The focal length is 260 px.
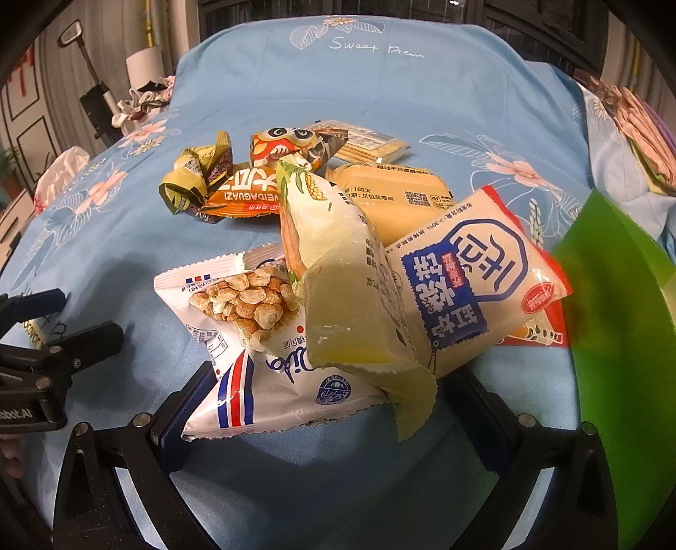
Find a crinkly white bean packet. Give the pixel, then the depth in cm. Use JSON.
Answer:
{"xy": [270, 360], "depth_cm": 7.6}

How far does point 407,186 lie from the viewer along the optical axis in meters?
0.143

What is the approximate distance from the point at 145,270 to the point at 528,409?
233 mm

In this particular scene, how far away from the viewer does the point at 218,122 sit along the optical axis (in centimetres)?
30.0

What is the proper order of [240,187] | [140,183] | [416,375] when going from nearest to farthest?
[416,375]
[240,187]
[140,183]

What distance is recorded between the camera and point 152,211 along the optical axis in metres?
0.175

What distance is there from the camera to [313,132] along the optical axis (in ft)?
0.497

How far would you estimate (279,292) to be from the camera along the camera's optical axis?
89mm

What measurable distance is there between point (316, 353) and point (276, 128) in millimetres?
160

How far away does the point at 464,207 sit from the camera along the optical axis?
108 millimetres

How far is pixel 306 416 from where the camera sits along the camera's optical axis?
0.235 ft

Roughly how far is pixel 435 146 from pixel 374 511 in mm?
325

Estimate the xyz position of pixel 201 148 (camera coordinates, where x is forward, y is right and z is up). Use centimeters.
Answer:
(15.4, -9.9, 10.5)

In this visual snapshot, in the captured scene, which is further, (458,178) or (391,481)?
(458,178)

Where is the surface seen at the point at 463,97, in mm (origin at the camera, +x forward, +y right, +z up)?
(328, 226, 340)

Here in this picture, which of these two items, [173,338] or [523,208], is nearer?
[173,338]

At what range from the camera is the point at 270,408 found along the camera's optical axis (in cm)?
7.0

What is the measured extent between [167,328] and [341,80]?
1.572 feet
